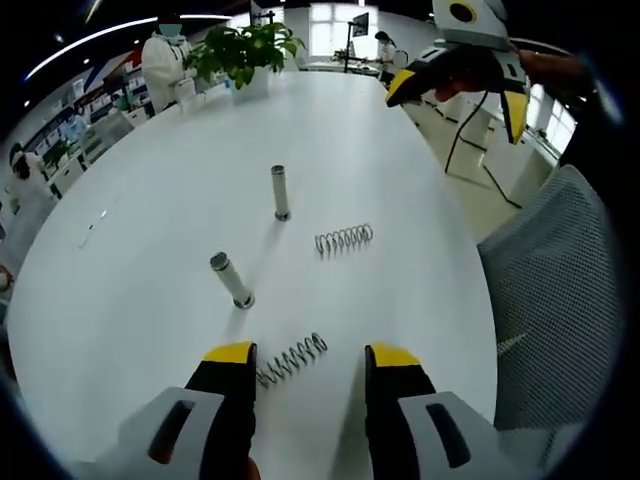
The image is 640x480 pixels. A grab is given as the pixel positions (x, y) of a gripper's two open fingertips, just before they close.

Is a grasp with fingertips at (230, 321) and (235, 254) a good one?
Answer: Yes

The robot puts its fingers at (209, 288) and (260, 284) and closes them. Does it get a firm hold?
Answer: Yes

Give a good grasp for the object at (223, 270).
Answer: [[200, 307], [267, 261]]

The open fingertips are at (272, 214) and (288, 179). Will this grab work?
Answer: Yes

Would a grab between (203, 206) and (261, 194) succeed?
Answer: No

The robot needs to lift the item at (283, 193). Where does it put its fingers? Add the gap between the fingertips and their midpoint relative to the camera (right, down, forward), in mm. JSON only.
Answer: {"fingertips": [[263, 199], [297, 191]], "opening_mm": 33, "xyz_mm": [-33, -51, 195]}

